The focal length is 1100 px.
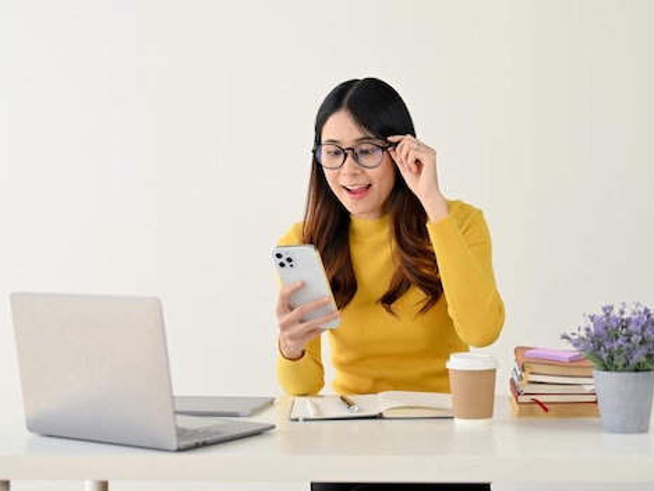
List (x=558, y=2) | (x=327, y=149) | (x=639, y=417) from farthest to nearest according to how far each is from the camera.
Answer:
(x=558, y=2)
(x=327, y=149)
(x=639, y=417)

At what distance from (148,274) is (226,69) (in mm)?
779

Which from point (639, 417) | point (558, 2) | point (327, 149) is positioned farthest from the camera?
point (558, 2)

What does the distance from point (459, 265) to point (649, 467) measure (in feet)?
2.57

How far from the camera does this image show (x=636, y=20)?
370 centimetres

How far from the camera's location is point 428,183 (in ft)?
7.75

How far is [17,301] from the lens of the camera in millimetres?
1787

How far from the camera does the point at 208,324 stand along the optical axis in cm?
391

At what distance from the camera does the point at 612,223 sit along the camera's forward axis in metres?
3.74

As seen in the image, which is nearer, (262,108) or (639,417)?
(639,417)

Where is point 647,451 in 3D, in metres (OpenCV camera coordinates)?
(0.48, 0.31, 1.64)

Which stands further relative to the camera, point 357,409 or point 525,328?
point 525,328

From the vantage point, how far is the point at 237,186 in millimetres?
3882

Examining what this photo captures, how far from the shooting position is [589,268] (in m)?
3.74

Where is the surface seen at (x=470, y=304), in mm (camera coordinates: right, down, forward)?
(305, 126, 2316)

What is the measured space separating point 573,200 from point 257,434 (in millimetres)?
2197

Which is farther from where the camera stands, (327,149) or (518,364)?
(327,149)

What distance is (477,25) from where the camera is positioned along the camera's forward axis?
378 centimetres

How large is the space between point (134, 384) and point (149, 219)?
2.28m

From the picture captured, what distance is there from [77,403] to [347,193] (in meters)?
0.93

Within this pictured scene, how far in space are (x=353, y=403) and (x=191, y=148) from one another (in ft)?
6.65

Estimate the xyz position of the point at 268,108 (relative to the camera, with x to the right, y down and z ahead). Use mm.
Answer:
(-206, -484, 3871)

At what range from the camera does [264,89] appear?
12.7 feet
